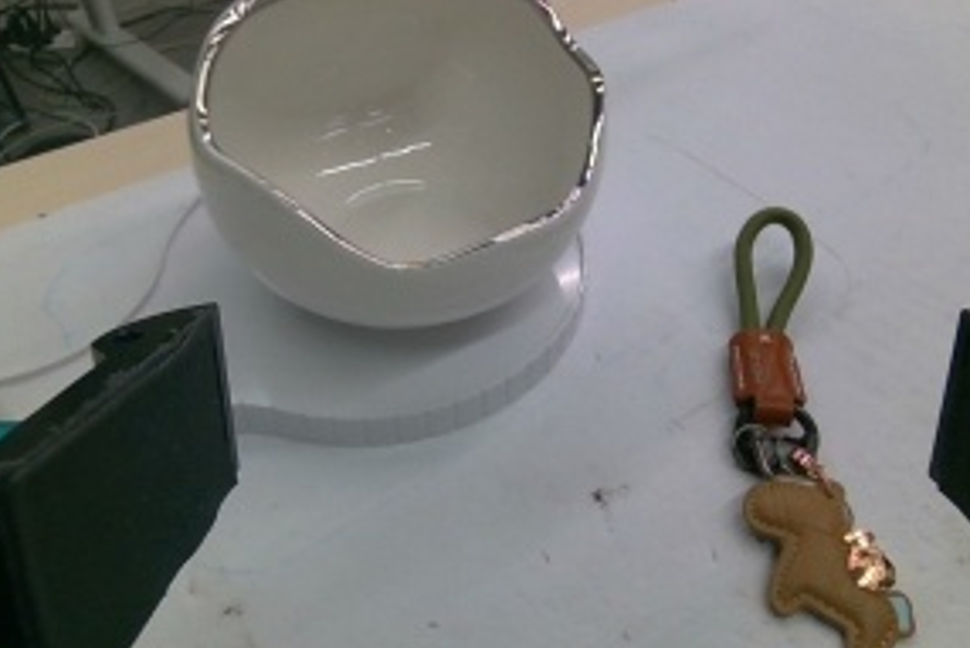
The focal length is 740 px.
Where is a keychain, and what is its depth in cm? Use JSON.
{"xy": [829, 581], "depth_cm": 21.4}
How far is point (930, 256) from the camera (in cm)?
32.6
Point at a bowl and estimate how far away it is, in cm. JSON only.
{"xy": [395, 117], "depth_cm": 29.2}
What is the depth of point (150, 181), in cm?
34.1
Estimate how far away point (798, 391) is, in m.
0.256
